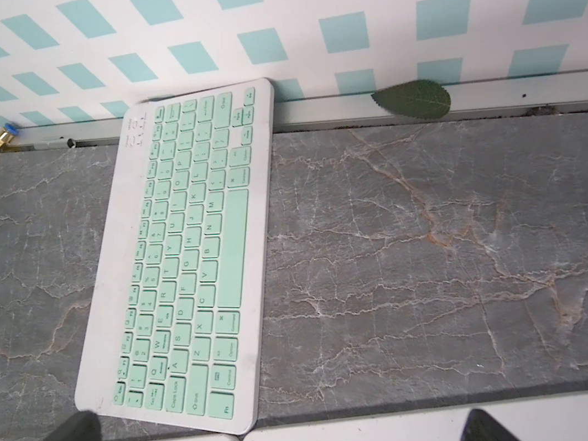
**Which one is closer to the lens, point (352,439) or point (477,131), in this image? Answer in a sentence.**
Point (352,439) is in front.

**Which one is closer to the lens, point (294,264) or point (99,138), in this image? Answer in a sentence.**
Point (294,264) is in front.

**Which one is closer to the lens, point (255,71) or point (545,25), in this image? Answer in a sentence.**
Point (545,25) is in front.

